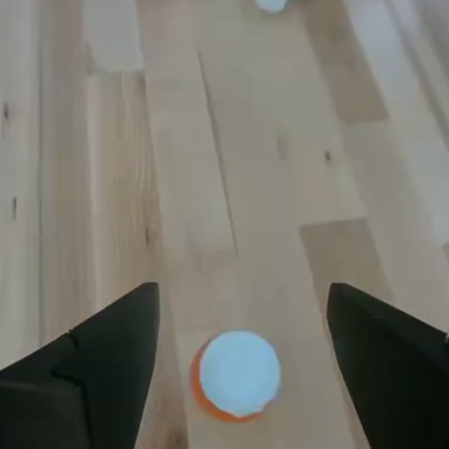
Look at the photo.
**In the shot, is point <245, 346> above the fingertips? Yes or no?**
No

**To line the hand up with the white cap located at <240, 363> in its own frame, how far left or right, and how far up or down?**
Left 0.2 cm, down 3.1 cm

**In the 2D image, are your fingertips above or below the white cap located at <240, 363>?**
Above

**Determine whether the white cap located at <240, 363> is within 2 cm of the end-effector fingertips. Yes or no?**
No

